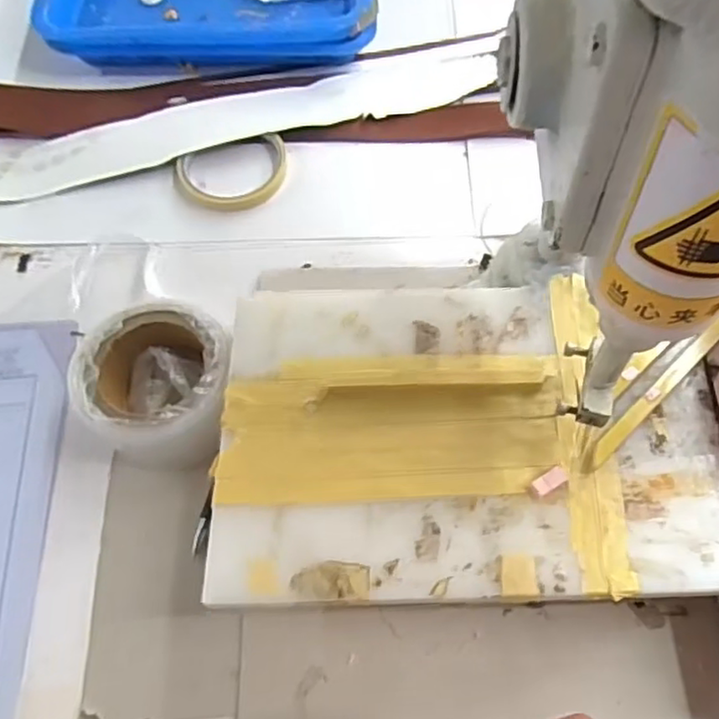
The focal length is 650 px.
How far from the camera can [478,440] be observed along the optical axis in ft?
1.232

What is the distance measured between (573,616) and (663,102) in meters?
0.316

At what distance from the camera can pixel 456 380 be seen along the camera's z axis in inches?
15.38

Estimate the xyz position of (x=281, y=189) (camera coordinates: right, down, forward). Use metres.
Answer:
(-0.060, -0.136, 0.559)

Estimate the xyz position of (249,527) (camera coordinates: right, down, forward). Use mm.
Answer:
(-60, 95, 365)

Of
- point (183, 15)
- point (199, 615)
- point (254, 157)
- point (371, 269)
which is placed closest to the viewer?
point (199, 615)

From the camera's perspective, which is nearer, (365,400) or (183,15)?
(365,400)

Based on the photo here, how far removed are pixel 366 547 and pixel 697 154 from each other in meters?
0.258

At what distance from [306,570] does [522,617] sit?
0.143m

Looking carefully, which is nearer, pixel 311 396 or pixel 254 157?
pixel 311 396

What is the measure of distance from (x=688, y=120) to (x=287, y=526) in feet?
0.920

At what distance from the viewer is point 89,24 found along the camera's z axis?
0.621 metres

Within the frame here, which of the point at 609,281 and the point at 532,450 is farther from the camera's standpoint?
the point at 532,450

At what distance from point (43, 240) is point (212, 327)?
192 mm

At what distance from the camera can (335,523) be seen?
0.363m

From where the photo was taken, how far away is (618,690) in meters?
0.358

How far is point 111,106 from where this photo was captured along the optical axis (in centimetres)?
61.6

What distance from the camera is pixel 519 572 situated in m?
0.339

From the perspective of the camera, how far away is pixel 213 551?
0.362m

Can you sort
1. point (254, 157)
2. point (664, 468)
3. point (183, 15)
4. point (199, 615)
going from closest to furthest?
point (664, 468), point (199, 615), point (254, 157), point (183, 15)

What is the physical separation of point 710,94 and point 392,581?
27.3 cm

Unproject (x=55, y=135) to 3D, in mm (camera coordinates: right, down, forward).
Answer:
(-247, -182, 596)

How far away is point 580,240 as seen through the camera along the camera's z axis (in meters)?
0.234
